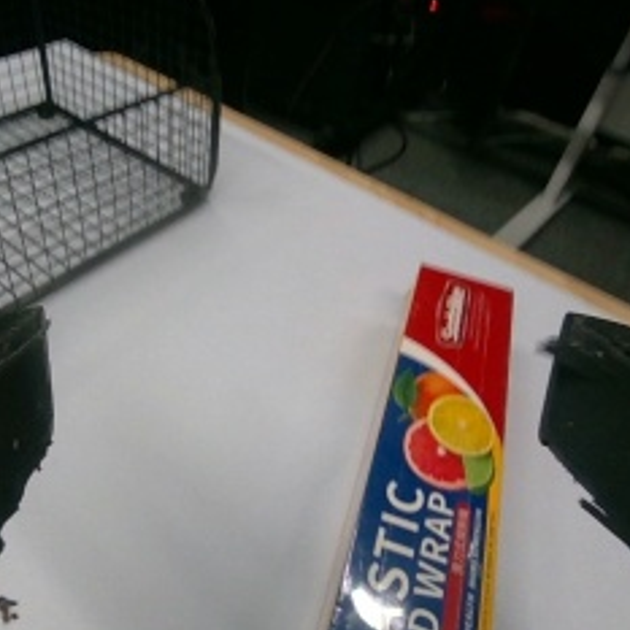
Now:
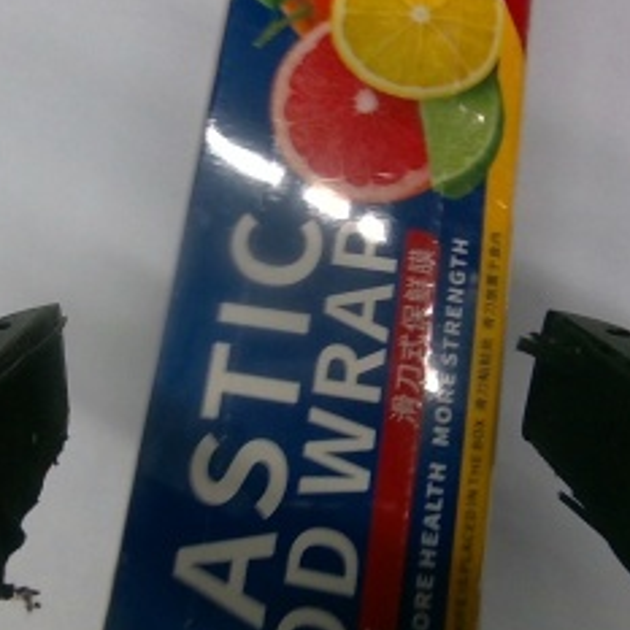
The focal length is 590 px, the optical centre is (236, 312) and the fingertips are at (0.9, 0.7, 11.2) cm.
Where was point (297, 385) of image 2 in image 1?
[413, 550]
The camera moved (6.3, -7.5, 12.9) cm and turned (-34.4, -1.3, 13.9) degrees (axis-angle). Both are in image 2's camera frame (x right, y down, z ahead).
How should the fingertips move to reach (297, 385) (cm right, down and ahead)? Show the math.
In image 1: (413, 550)
Lens distortion: small
Without the rotation = (413, 550) rotated by (34.4, 1.3, -13.9) degrees = (430, 135)
Parallax in y = 135 − 385 = -250 px
Pixels from centre = 135 − 312 = -177 px
Depth = (focal length × move down − pixels from centre × move ahead) / parallax = (590 × (-7.5) − (-177) × 12.9) / (-250) = (-4425 − (-2283.3)) / (-250) = -2141.7 / (-250) = 8.6 cm
Right of the camera = (x − centre x) × depth / focal length = (297 − 236) × 8.6 / 590 = 0.9 cm
Down from the camera = (y − centre y) × depth / focal length = (385 − 312) × 8.6 / 590 = 1.1 cm
Offset = (right, down, depth) − fingertips = (0.9, 1.1, 8.6) − (0.9, 0.7, 11.2) = (0.0, 0.4, -2.6) cm
If I closed now, would that point be between the fingertips? maybe
